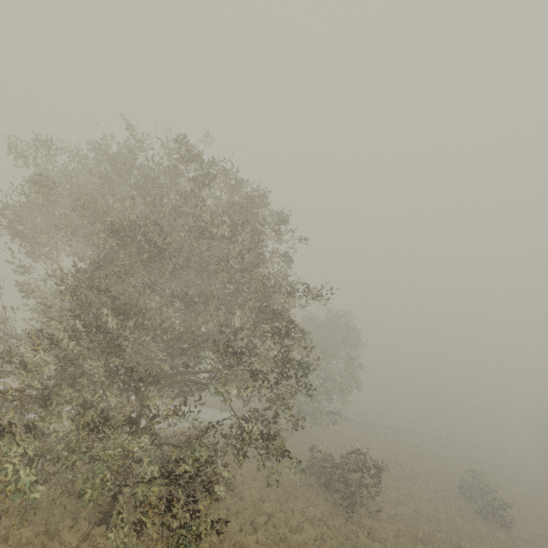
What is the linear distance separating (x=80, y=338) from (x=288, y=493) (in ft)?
53.8

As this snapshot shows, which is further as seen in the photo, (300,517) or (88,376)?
(300,517)

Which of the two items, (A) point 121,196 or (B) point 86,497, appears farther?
(A) point 121,196

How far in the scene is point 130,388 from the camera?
33.6ft

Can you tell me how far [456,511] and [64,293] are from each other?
30.5 metres

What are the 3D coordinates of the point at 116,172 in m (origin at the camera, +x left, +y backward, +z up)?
(5.84, -10.19, 3.77)

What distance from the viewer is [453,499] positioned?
2319cm

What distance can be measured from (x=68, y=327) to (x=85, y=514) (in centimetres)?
761

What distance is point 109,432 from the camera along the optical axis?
877 centimetres

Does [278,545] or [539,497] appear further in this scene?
[539,497]

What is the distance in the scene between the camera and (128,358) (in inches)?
416

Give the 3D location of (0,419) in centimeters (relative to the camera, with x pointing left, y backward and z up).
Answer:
(694, -695, -368)

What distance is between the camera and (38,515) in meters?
9.62

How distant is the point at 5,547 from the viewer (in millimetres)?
8336

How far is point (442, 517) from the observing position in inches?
790

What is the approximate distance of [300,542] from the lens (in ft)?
42.1

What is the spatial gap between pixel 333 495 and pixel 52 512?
16.2 m

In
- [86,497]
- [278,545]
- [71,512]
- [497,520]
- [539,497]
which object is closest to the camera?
[86,497]

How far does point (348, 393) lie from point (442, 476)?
13.9 metres

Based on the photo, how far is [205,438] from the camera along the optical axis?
14.7 metres

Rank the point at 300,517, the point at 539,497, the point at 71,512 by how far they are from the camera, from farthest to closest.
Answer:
the point at 539,497
the point at 300,517
the point at 71,512

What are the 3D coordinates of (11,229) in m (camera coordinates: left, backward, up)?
(10.33, -10.79, 1.77)
